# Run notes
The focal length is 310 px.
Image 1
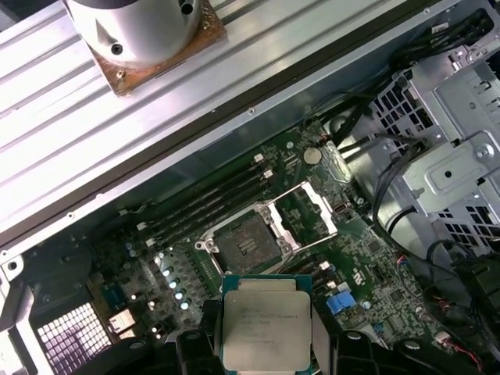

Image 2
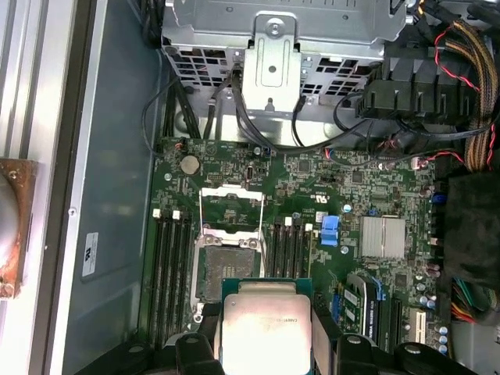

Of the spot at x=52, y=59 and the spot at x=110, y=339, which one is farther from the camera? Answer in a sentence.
The spot at x=52, y=59 is the farther one.
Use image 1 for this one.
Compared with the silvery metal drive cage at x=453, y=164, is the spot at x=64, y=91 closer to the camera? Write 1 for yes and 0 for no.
0
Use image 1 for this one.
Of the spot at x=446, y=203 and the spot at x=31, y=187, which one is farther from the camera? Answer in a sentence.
That would be the spot at x=31, y=187.
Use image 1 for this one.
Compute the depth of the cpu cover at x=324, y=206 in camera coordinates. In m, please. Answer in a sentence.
It's about 0.302 m away.
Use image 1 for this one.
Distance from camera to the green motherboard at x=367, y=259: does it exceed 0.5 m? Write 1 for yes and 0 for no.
0
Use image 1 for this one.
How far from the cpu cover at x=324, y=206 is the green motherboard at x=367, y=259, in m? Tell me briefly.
0.094 m or so.
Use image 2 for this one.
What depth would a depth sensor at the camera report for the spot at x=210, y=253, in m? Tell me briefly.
Somewhere near 0.326 m.
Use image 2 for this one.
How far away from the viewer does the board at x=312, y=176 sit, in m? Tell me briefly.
0.335 m, roughly.
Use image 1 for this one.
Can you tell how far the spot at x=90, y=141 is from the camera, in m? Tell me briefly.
0.380 m from the camera.
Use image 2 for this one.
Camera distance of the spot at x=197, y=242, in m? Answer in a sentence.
The camera is 0.328 m from the spot at x=197, y=242.
